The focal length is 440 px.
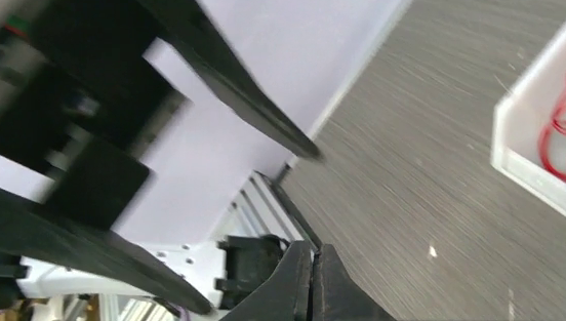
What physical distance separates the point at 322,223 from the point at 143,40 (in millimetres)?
463

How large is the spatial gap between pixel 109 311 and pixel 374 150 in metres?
0.823

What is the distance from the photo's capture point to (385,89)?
644 mm

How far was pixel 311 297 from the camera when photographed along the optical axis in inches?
3.64

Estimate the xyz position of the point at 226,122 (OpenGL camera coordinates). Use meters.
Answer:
(-0.094, 0.063, -0.770)

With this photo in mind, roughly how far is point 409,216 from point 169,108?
360mm

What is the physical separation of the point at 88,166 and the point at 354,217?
42.5cm

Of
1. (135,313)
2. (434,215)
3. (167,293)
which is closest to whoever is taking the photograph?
(167,293)

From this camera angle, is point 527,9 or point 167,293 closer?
point 167,293

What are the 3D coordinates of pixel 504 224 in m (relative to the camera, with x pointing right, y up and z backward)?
(0.219, -0.062, -0.416)

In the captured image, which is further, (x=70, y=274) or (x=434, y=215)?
(x=434, y=215)

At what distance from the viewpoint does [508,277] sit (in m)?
0.391

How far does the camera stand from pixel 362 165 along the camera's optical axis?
615 mm

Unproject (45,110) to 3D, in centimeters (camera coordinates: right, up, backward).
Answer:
(-9.7, 2.0, -19.3)

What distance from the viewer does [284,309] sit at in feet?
0.277

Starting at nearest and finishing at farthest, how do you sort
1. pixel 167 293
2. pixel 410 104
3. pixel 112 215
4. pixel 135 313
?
pixel 167 293 → pixel 112 215 → pixel 410 104 → pixel 135 313

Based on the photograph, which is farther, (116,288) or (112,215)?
(116,288)

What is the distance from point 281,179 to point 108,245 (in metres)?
0.591

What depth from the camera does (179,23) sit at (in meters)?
0.190

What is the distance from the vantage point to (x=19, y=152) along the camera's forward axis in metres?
0.195

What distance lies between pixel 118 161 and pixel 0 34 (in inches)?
2.65

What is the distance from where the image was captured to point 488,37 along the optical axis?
1.751 feet

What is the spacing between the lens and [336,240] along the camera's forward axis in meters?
0.590
